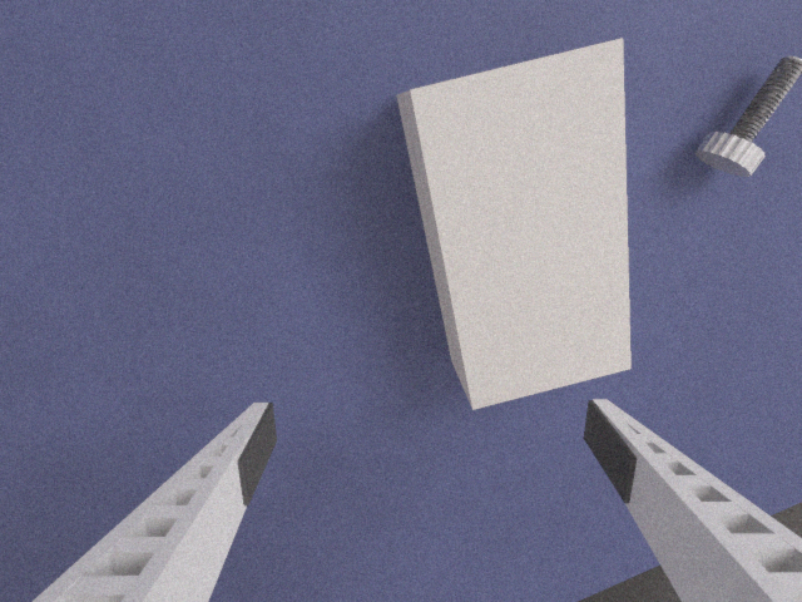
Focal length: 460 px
[INFO] in-plane offset from the gripper axis to the block (mm): right 28, up 55
[INFO] gripper line to the bolt, vertical (wrist cam) (mm): up 77
[INFO] the spot at pixel (x=171, y=74) sideways correction (mm): left 78
[INFO] the spot at pixel (x=207, y=335) target offset from the fingertips (mm): left 81, up 9, forward 43
[INFO] alignment offset from the tool axis to the spot at pixel (x=399, y=103) (mm): left 9, up 89
[INFO] TCP to the block along tool axis (mm): 19
